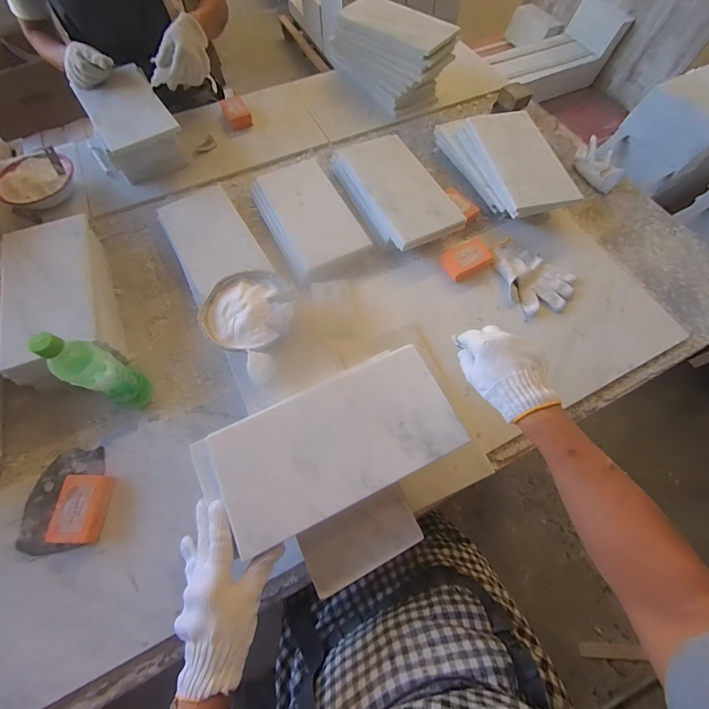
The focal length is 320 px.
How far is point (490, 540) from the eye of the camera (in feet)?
4.288

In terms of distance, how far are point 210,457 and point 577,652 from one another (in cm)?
146.7

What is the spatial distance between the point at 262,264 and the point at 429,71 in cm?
67.0

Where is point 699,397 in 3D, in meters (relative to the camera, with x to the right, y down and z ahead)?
(1.445, 0.180, 1.361)

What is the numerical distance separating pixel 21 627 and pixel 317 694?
43.1 cm

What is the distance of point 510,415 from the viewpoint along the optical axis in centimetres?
37.2

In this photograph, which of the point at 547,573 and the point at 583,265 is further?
the point at 547,573

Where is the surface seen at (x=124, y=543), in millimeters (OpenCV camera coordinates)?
(-350, 288, 495)

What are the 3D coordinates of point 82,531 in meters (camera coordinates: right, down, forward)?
(-0.399, 0.259, 0.477)

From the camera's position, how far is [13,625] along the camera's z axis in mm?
460

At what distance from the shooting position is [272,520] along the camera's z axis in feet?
1.238

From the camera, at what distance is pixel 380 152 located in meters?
0.752

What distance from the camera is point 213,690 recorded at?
0.306 metres

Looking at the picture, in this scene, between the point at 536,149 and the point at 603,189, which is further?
the point at 603,189

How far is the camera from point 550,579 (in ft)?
3.937

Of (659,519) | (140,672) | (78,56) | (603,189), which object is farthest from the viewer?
(603,189)

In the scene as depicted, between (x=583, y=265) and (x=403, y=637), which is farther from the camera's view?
(x=583, y=265)

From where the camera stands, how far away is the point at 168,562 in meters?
0.489

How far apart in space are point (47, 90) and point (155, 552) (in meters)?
1.823

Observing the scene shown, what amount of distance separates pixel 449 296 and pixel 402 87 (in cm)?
63.2

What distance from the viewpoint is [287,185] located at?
72.4 cm

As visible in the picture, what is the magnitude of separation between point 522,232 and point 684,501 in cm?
144.4

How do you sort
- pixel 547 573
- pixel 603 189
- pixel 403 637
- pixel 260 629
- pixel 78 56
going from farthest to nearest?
pixel 547 573, pixel 603 189, pixel 78 56, pixel 260 629, pixel 403 637
